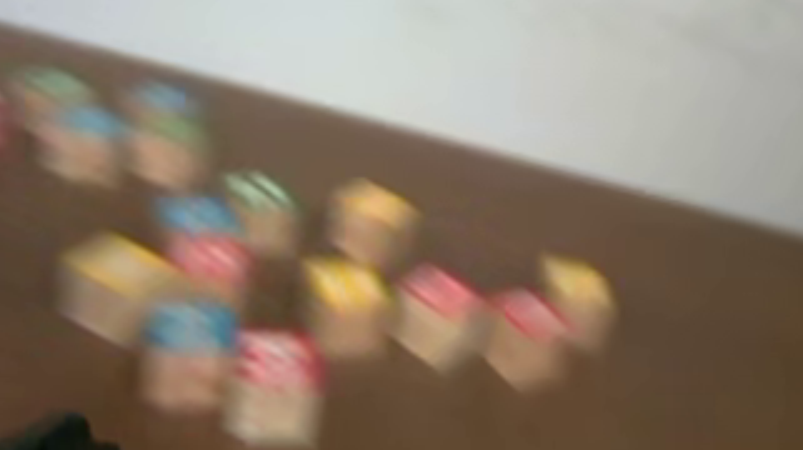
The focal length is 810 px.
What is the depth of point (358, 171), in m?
0.562
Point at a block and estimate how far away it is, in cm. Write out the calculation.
Position in the image: (118, 278)
Endpoints: (91, 331), (134, 246)
Size in the image = √((134 − 91)² + (331 − 246)²) = 95 px
Physical size ≈ 4.1 cm
Distance = focal length × physical size ÷ size in the image = 810 × 4.1 ÷ 95 = 35.0 cm
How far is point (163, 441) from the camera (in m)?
0.319
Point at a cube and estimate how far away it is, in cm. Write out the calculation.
Position in the image: (436, 331)
Endpoints: (416, 353), (459, 280)
Size in the image = √((459 − 416)² + (353 − 280)²) = 85 px
Physical size ≈ 4.2 cm
Distance = focal length × physical size ÷ size in the image = 810 × 4.2 ÷ 85 = 40.0 cm
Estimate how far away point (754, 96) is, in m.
0.608
